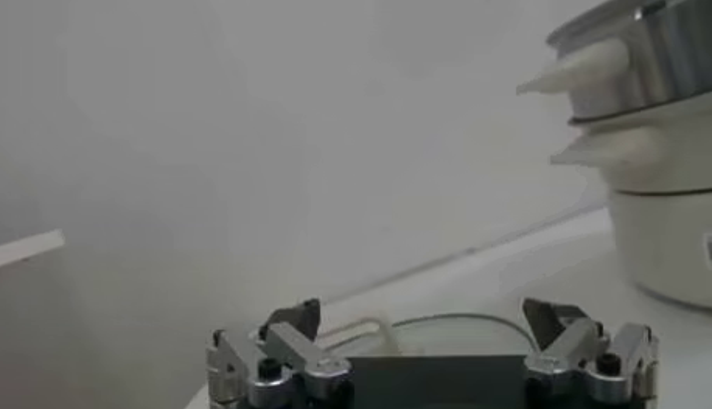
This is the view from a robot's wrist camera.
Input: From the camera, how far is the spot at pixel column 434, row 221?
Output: I'd estimate 72.4 cm.
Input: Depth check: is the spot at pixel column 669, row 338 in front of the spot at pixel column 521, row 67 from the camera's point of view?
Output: Yes.
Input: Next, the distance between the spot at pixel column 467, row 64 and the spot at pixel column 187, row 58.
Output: Best guess: 38.7 cm.
